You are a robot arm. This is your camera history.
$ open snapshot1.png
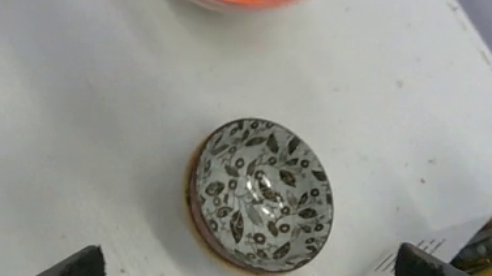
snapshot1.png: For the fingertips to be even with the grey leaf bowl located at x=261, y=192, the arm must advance 185 mm.
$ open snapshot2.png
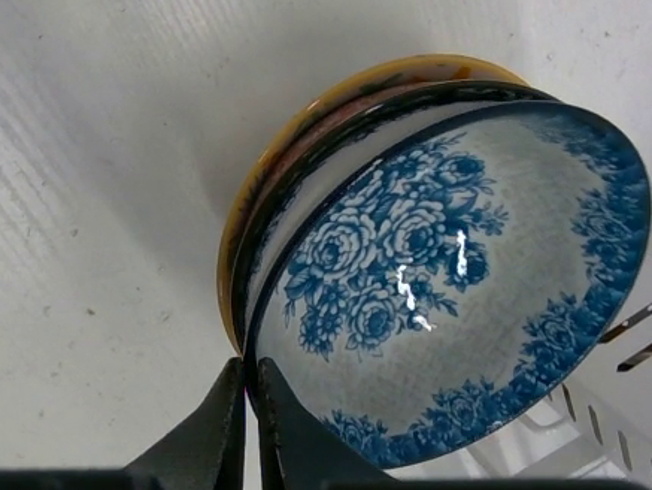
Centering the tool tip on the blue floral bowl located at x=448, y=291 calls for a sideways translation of 63 mm to the right.
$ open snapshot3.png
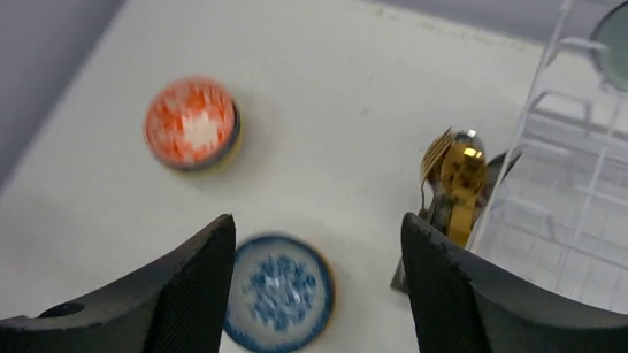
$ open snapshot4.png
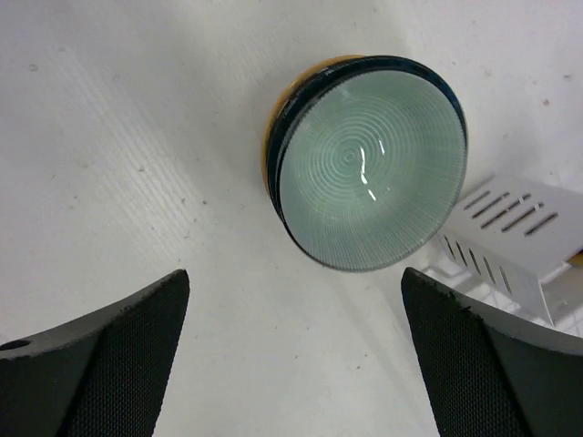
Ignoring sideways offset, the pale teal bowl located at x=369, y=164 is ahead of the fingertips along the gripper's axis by 106 mm.
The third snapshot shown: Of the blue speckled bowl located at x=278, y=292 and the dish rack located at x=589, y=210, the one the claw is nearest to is the blue speckled bowl.
